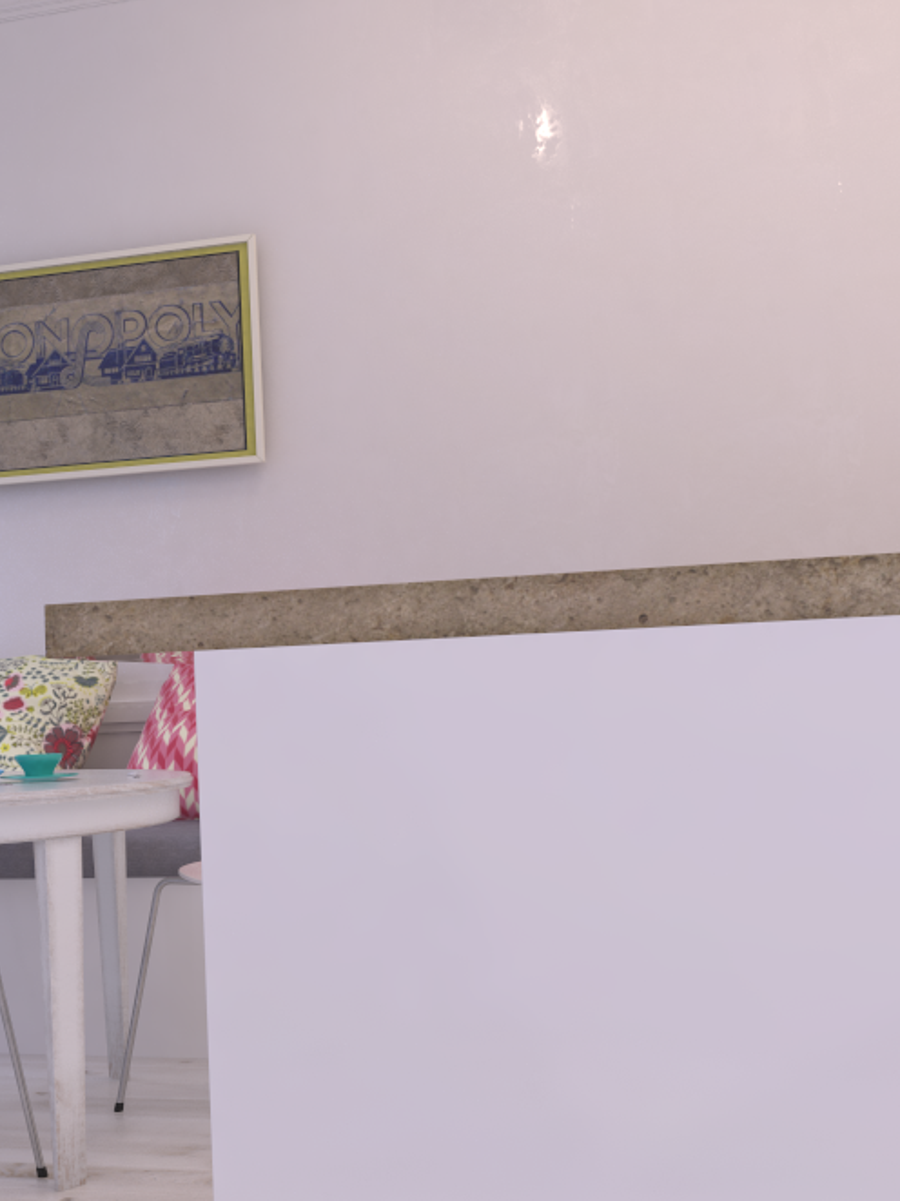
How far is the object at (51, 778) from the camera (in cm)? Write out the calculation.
Edge pixels: (0, 778), (78, 775)
Real size ≈ 15.1 cm
Size in pixels = √((78 - 0)² + (778 - 775)²) = 78 px
Focal length ≈ 1610 px
Distance = focal length · real size / size in pixels = 1610 · 15.1 / 78 = 311.7 cm
